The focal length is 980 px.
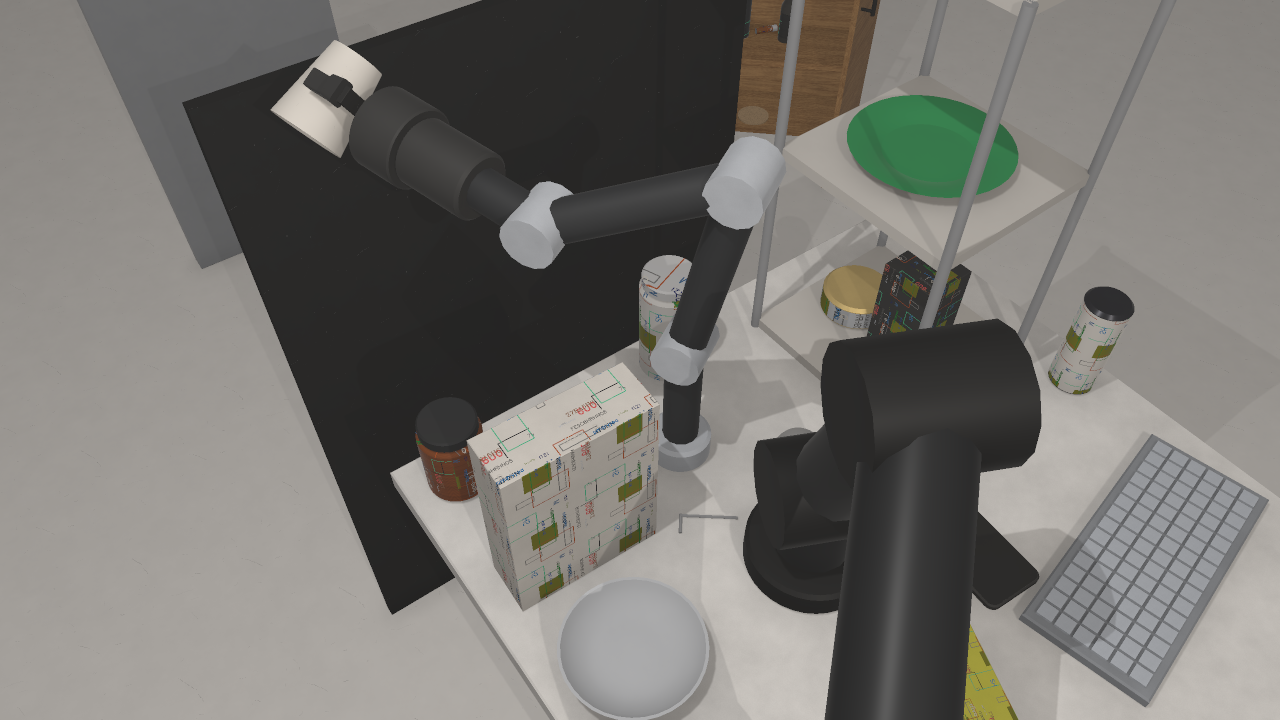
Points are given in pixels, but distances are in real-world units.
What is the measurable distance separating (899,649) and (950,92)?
73.3cm

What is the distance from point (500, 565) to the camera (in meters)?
0.970

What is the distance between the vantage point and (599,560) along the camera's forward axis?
3.276 ft

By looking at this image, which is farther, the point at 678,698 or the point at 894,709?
the point at 678,698

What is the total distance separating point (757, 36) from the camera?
2861mm

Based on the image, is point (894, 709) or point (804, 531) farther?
point (804, 531)

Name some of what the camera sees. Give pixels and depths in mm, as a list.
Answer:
- plate (928,145): 1023 mm
- bowl (633,648): 946 mm

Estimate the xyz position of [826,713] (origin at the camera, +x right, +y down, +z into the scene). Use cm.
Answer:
(11.1, 20.9, 58.2)

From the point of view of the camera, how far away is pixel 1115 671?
0.922 m

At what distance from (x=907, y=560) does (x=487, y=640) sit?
1447mm

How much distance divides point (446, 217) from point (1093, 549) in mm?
904

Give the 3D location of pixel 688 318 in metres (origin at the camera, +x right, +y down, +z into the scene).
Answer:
(0.045, -0.039, 0.915)

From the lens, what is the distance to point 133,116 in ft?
7.245

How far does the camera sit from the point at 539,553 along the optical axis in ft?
3.011

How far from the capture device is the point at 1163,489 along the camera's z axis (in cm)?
105.3

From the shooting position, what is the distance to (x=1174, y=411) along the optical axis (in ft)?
7.432

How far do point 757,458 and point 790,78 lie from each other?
0.372 meters

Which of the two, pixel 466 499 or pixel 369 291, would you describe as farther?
pixel 369 291
